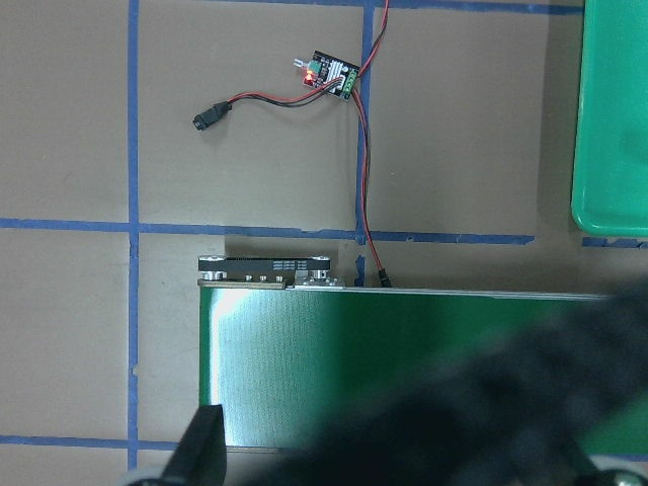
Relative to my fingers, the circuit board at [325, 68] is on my left.
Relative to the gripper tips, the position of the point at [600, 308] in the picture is higher.
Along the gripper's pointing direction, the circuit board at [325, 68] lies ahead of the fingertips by 34.2 cm.
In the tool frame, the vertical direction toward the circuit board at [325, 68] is up.
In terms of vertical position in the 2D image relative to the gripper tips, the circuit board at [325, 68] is further up.
